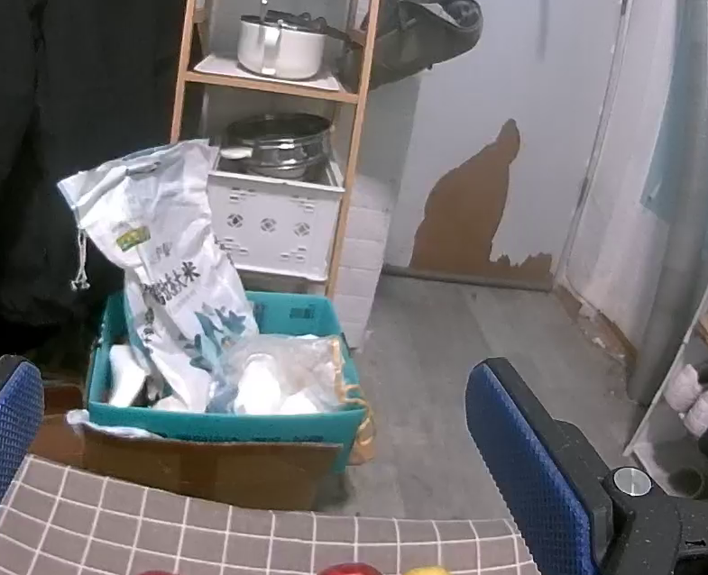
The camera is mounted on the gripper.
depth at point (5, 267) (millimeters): 694
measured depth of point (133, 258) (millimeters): 630
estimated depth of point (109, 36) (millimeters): 686
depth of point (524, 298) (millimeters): 1925
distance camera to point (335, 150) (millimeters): 1108
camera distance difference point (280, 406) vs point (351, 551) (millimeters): 218
